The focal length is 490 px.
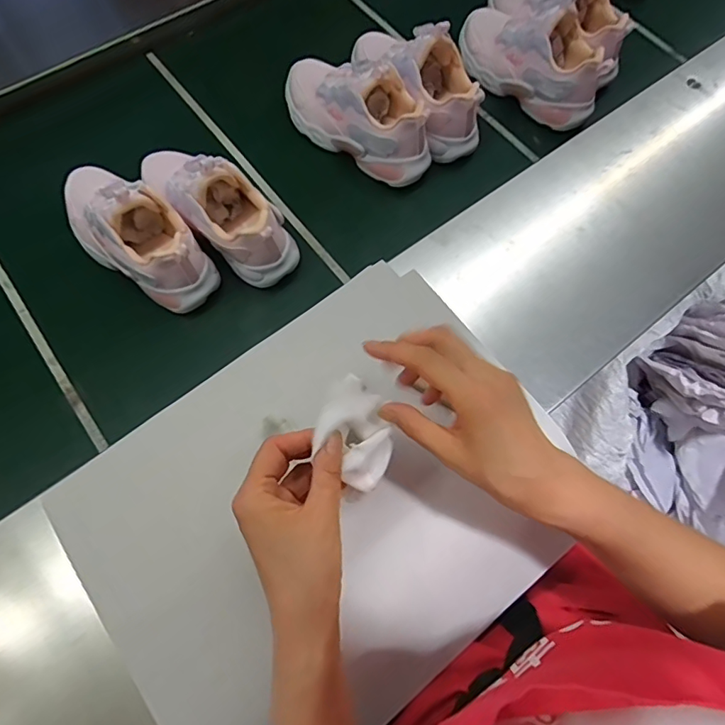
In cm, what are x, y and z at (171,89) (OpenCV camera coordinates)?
(-26.2, -37.5, 66.7)

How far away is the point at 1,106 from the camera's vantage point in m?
0.66

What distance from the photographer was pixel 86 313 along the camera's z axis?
1.783ft

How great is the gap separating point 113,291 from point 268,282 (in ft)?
0.58

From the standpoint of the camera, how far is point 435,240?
55.6cm

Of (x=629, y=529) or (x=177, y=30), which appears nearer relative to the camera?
(x=629, y=529)

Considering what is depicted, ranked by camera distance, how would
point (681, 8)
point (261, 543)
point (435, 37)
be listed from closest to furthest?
1. point (261, 543)
2. point (435, 37)
3. point (681, 8)

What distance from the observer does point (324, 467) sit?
0.30 meters

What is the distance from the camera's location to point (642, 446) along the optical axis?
2.347ft

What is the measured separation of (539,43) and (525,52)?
0.88 inches

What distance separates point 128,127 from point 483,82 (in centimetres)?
49.2

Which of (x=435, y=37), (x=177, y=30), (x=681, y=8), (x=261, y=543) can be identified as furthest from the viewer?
(x=681, y=8)

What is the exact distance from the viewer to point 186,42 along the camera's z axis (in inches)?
28.25

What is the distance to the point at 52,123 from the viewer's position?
64.3cm

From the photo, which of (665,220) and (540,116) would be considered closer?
(665,220)

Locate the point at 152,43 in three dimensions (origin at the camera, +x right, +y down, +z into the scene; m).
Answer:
(-0.299, -0.455, 0.694)

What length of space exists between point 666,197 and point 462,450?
0.50 m

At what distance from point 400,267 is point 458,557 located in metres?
0.31

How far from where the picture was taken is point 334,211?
609 millimetres

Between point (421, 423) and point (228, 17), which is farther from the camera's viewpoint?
point (228, 17)

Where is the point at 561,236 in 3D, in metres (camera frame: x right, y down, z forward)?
(0.231, -0.146, 0.565)

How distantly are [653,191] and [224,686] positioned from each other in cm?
68.4

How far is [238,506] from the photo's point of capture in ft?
0.97
